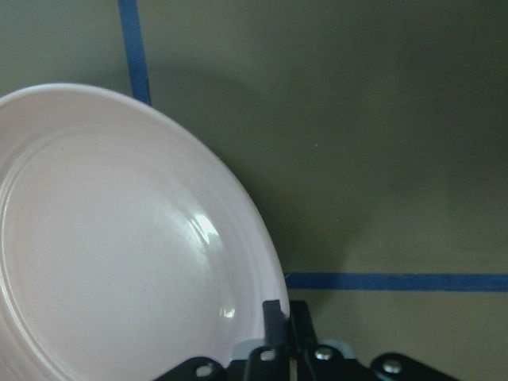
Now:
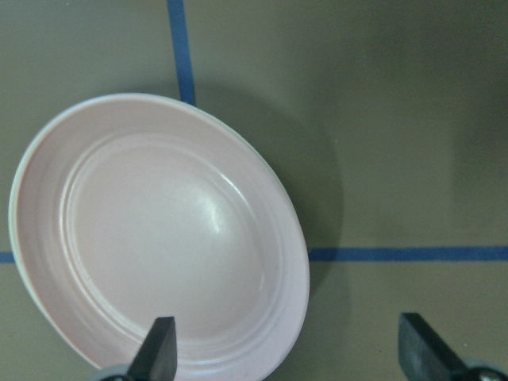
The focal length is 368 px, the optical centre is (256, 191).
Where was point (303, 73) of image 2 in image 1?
[274, 63]
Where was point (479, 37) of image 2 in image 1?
[491, 16]
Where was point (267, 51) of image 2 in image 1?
[231, 37]
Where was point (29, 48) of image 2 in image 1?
out of view
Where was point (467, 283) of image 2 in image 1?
[475, 317]
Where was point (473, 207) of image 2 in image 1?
[483, 226]
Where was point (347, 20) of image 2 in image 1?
out of view
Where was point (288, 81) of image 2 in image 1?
[257, 73]
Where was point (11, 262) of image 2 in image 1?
out of view
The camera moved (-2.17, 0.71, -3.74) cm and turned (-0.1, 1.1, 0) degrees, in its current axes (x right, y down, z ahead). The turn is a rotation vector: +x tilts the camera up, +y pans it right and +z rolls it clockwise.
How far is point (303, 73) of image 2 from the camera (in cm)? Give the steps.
Match in image 1: (274, 63)
Lens distortion: small
Without the rotation = (274, 63) rotated by (0.1, -1.1, 0) degrees = (267, 62)
Parallax in x = 267 − 303 = -36 px
Pixels from centre = 267 − 256 = 11 px
Depth = (focal length × move right − pixels from centre × move ahead) ÷ parallax = (368 × (-2.17) − 11 × (-3.74)) ÷ (-36) = (-798.56 − (-41.14)) ÷ (-36) = -757.42 ÷ (-36) = 21.0 cm
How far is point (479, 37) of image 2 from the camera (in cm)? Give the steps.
Match in image 1: (491, 16)
Lens distortion: small
Without the rotation = (491, 16) rotated by (0.1, -1.1, 0) degrees = (481, 17)
Parallax in y = 17 − 37 = -20 px
Pixels from centre = 17 − 191 = -174 px
Depth = (focal length × move down − pixels from centre × move ahead) ÷ parallax = (368 × 0.71 − (-174) × (-3.74)) ÷ (-20) = (261.28 − 650.76) ÷ (-20) = -389.48 ÷ (-20) = 19.5 cm
